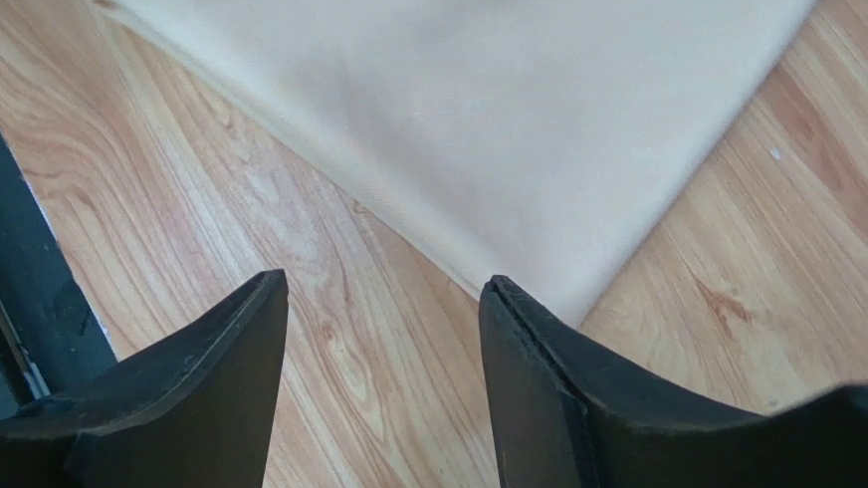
Q: Looking at this frame, how far are the fingertips from the fabric located at (498,28)?
Options: 8.0 centimeters | 4.5 centimeters | 2.6 centimeters | 14.2 centimeters
A: 14.2 centimeters
